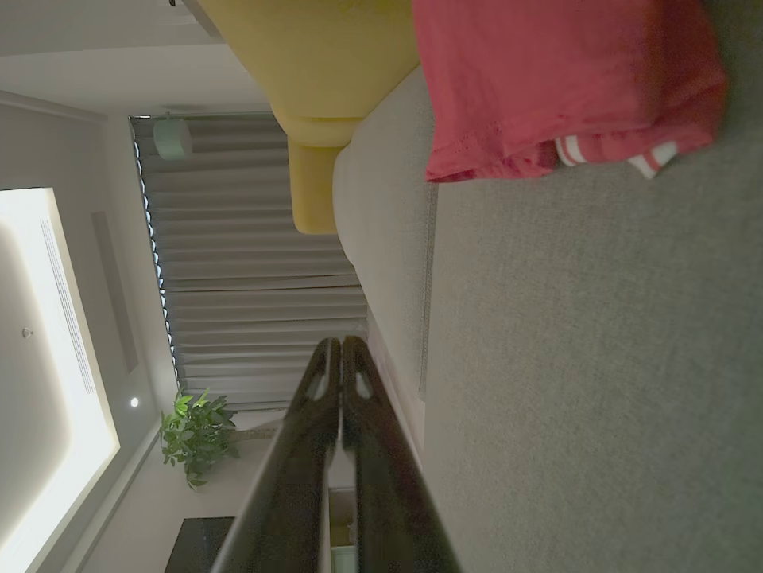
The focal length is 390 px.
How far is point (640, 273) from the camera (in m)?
0.14
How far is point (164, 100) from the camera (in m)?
2.64
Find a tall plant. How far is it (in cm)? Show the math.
Location: (197, 426)
Opposite edges: (192, 396), (204, 482)
Span in the image = sqrt((204 - 192)^2 + (482 - 396)^2) = 87 px
Actual span: about 76.0 cm
Distance from the camera = focal length * actual span / span in the image = 390 * 76.0 / 87 = 340.7 cm
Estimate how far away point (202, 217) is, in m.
3.59
